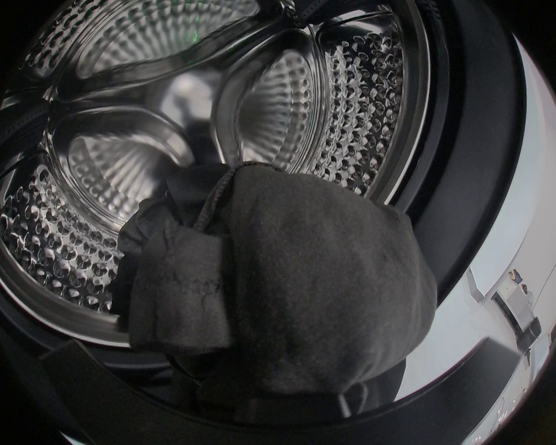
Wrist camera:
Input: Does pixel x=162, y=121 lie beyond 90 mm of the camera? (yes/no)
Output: yes
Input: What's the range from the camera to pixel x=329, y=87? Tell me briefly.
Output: Pixel x=329, y=87 appears at a camera distance of 215 mm.
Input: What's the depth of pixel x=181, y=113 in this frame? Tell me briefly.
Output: The z-distance from the camera to pixel x=181, y=113 is 147 mm.
